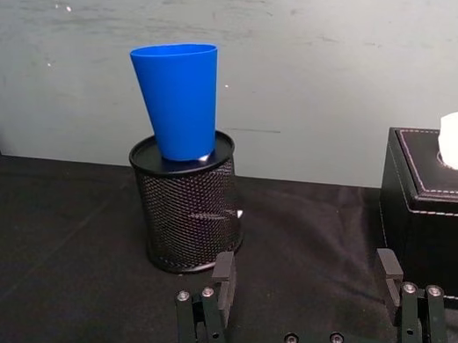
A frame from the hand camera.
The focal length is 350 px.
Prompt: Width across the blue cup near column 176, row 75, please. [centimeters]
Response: Approx. 4.9 centimeters

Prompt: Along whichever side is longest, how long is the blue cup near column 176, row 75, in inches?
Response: Approx. 3.7 inches

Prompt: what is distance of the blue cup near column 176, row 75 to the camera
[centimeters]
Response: Approx. 23.0 centimeters

